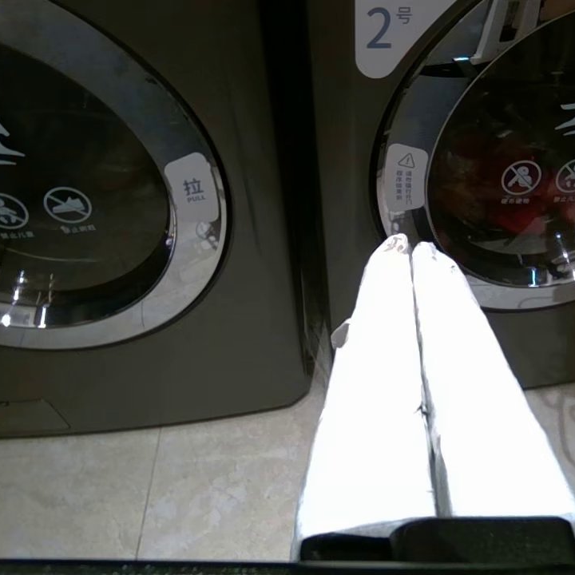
From the image, the width of the label at 189,170 is estimated at 55mm.
